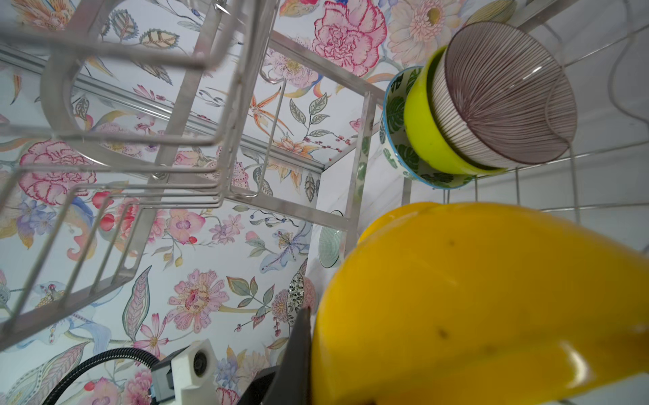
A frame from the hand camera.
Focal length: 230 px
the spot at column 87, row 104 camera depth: 0.62 metres
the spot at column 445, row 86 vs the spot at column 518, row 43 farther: The spot at column 518, row 43
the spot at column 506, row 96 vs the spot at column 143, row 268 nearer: The spot at column 506, row 96
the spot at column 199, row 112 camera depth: 0.68 metres
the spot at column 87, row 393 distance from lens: 0.51 metres
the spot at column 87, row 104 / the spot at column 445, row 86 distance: 0.87 metres
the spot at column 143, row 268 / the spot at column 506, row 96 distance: 0.79 metres
